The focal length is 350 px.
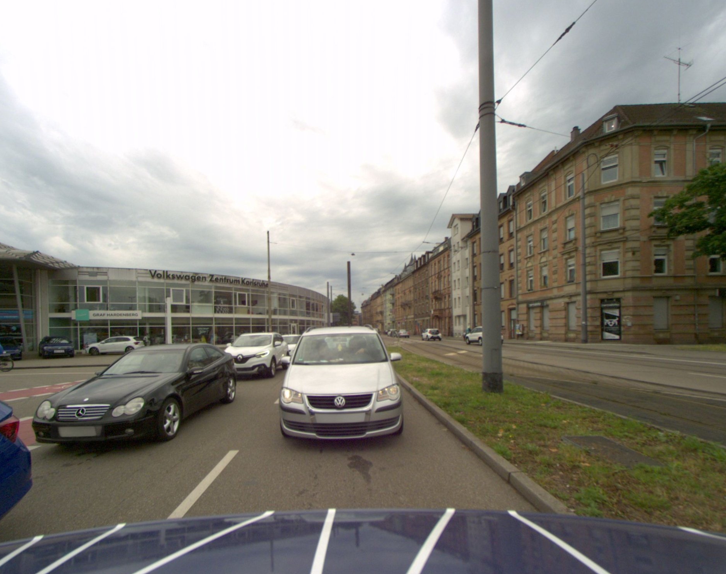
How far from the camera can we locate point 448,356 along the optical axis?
20.2m

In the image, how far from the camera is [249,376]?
35.2ft

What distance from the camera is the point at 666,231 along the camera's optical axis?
2797 cm

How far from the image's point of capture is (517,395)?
25.9 feet

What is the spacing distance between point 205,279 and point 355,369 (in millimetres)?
31134

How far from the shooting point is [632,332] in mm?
26873

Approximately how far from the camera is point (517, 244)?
3981 centimetres

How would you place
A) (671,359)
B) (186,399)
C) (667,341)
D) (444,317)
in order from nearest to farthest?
(186,399), (671,359), (667,341), (444,317)

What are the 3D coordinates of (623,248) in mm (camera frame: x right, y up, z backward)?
(18598, 2500, -27863)

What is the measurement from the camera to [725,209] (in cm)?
2081

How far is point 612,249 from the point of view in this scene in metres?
28.4

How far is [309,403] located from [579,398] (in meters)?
6.96

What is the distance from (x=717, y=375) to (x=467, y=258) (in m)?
42.5

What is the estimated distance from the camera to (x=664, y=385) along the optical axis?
10179 mm

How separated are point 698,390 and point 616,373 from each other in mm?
3105

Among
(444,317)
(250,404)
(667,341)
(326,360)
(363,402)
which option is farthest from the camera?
(444,317)

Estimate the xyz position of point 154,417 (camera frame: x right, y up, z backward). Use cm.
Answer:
(-281, -174, -428)

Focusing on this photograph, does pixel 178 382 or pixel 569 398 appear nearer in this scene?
pixel 178 382

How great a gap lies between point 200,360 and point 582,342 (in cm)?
3069

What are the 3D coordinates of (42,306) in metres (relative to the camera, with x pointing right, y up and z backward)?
(-26.04, -1.52, -26.20)

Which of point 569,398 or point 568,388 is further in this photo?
point 568,388

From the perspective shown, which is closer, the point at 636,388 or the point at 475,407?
the point at 475,407

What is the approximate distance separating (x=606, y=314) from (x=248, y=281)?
3470 cm
